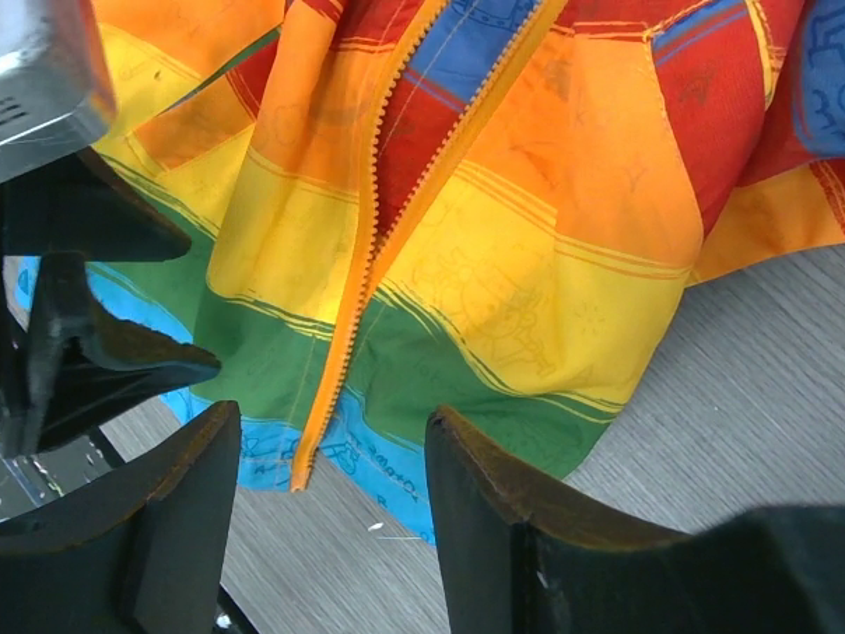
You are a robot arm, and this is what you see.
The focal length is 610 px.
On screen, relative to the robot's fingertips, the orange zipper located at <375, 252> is higher.
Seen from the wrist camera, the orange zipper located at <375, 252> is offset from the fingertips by 1.7 centimeters right.
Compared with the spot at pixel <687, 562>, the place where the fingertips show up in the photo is higher.
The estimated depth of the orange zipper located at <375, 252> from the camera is 24.6 centimeters.
